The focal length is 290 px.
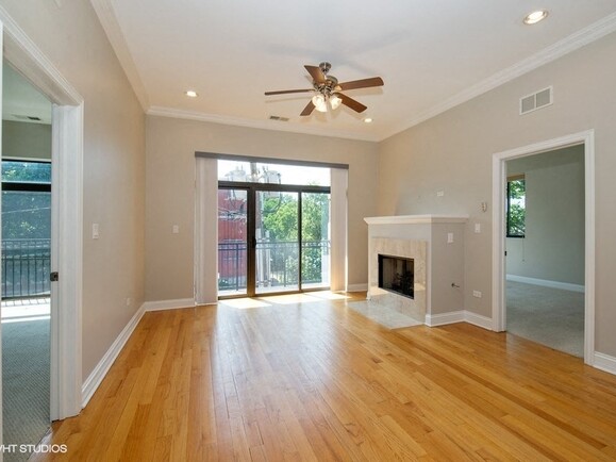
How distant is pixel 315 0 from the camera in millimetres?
2397

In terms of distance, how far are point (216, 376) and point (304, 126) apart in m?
4.31

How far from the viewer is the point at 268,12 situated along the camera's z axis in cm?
255

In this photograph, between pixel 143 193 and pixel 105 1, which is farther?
pixel 143 193

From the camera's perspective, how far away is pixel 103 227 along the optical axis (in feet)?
8.86

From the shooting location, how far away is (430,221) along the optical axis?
12.5ft

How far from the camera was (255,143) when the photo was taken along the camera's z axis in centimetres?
521

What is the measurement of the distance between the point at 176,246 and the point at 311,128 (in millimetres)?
3166

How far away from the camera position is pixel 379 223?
16.1ft

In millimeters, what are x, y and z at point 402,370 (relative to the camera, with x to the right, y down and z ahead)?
(871, 1276, 2590)

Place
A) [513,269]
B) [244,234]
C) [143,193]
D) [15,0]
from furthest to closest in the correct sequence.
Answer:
[513,269] → [244,234] → [143,193] → [15,0]

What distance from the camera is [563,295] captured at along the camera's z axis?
530 cm

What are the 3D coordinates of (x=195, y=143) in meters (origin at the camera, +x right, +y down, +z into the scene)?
(-1.87, -1.47, 4.90)

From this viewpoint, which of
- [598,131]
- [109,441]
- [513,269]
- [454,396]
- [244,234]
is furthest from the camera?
[513,269]

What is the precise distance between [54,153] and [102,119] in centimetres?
76

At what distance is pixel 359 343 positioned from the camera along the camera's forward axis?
3231 mm

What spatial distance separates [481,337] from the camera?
335 centimetres

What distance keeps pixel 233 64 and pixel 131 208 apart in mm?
2185

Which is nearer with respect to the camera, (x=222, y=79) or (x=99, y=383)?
(x=99, y=383)

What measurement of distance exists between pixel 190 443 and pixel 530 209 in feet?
26.0

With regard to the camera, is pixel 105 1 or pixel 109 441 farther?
pixel 105 1

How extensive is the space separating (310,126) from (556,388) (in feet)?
16.0

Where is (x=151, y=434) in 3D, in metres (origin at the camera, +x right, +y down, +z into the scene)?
(-0.98, 1.28, 1.86)
